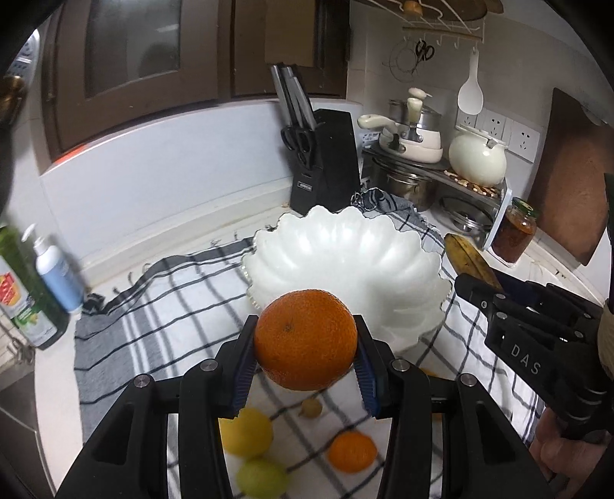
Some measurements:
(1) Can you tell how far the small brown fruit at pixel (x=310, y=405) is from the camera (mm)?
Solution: 211
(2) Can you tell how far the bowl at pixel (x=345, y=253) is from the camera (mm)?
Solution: 407
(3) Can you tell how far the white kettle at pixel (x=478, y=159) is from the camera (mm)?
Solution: 390
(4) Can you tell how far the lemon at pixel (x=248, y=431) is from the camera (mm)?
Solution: 162
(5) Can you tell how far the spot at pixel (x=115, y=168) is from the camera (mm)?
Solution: 286
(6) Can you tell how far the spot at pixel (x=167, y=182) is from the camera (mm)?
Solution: 371
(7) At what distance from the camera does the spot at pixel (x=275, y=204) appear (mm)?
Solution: 551
